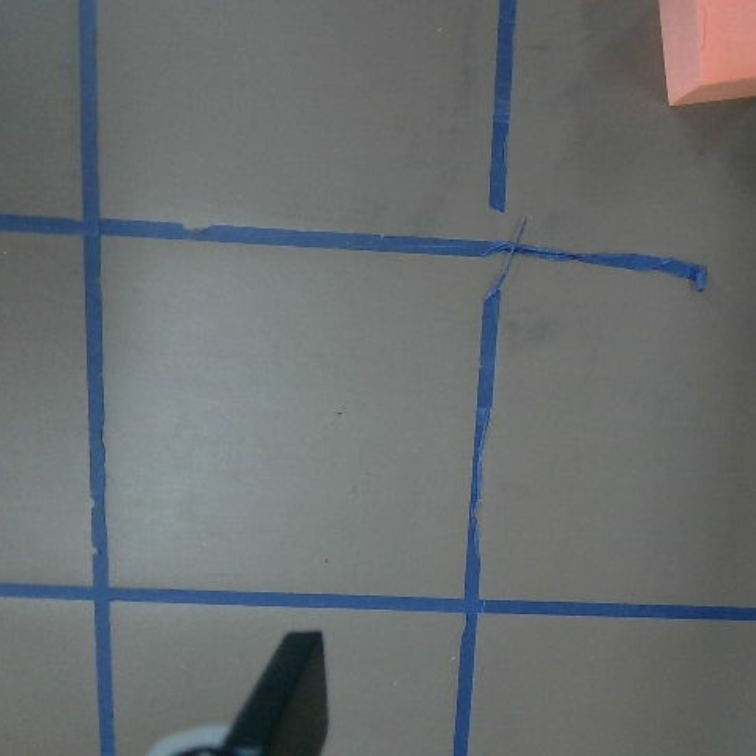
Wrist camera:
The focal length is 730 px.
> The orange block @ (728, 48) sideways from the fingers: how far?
Looks like 0.113 m to the right.
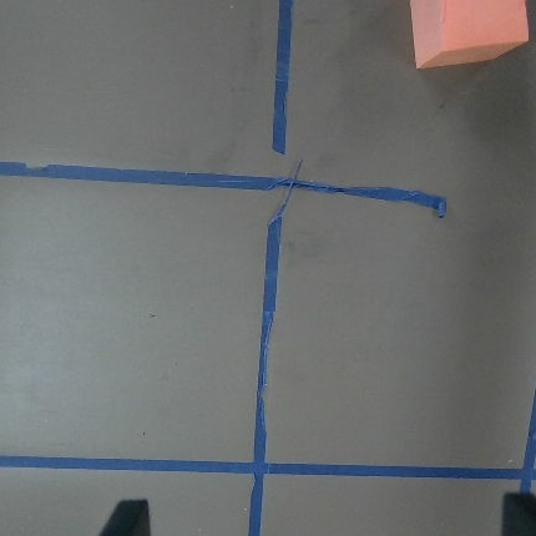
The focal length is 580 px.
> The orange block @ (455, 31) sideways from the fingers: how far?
Looks like 0.102 m to the right.
